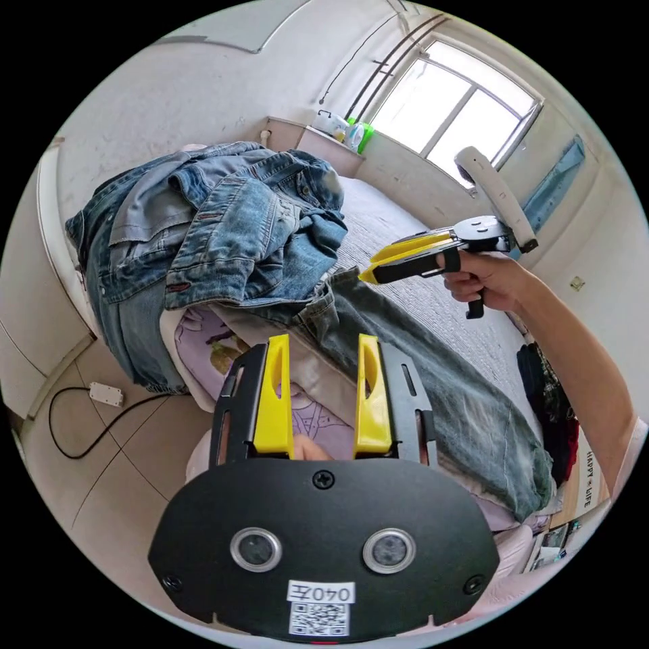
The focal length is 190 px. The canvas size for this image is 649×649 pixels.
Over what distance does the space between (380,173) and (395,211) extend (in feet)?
2.837

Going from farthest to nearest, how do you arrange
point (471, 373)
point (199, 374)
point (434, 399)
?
point (471, 373) → point (434, 399) → point (199, 374)

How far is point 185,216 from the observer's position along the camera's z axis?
0.809 ft

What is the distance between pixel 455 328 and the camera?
1.935 ft

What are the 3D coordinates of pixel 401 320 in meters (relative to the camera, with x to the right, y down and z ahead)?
(0.146, -0.019, 0.361)

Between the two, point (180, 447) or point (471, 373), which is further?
point (180, 447)

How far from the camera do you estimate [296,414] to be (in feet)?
0.804

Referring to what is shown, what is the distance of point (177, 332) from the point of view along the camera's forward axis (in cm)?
22.6

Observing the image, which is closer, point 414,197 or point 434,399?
point 434,399

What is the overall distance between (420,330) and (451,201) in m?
2.432

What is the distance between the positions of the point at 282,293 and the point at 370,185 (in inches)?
94.01

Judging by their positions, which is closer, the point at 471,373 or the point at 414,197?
the point at 471,373

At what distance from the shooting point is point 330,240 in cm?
44.9

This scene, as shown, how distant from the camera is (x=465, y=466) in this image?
257 millimetres

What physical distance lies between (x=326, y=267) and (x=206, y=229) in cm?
23.6

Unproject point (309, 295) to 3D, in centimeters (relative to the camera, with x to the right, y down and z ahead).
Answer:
(-3.1, -5.9, 31.5)

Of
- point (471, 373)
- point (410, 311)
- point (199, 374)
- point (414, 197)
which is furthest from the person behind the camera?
point (414, 197)

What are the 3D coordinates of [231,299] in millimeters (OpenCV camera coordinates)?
(-110, -34, 199)

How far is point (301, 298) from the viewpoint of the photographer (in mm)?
299

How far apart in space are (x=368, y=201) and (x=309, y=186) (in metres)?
0.870

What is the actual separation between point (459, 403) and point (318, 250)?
46.4 cm

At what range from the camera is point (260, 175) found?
1.348ft

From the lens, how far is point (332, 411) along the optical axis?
259 millimetres
